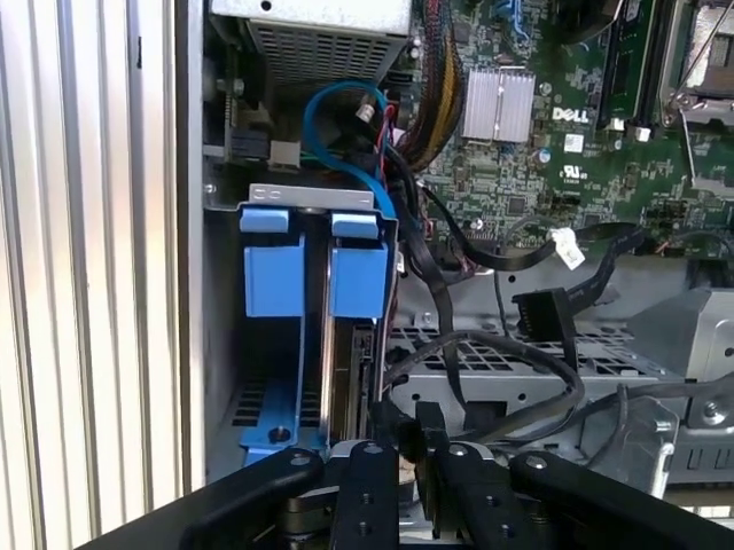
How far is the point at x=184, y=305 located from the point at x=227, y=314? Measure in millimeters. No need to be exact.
I'd say 60 mm.
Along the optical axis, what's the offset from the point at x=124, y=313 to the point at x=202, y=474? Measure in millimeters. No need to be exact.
Looks like -149 mm.
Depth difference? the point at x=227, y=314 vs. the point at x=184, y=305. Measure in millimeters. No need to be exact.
It's 59 mm farther away.
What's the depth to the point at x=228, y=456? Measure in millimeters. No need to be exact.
Approximately 193 mm.
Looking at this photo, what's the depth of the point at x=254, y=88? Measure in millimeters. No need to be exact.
The point at x=254, y=88 sits about 183 mm away.
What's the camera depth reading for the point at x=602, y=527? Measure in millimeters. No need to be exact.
I'd say 89 mm.
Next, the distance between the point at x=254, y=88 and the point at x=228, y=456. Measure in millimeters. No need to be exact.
154 mm
